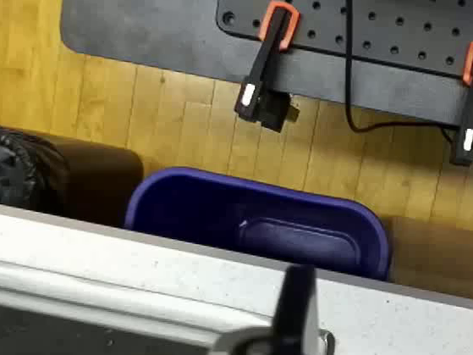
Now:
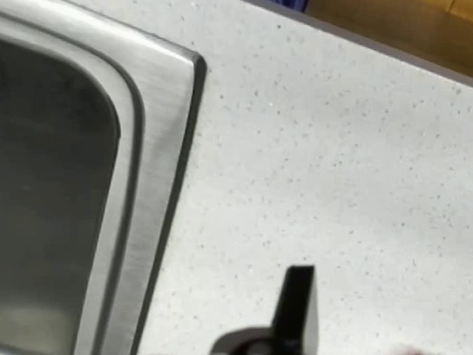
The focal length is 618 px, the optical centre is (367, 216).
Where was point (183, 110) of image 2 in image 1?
out of view
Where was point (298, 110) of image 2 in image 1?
out of view
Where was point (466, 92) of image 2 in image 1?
out of view
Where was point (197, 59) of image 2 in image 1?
[327, 335]
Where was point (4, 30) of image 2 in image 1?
[182, 335]
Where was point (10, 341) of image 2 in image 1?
out of view
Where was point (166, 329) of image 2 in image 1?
out of view
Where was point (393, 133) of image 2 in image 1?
out of view
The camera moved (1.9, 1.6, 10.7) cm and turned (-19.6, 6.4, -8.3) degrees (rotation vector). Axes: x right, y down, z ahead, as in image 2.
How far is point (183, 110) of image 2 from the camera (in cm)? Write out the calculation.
Match in image 1: out of view, so can't triangulate
Depth ≈ 42.7 cm
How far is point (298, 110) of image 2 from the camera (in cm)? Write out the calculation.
Match in image 1: out of view, so can't triangulate
Depth ≈ 43.2 cm
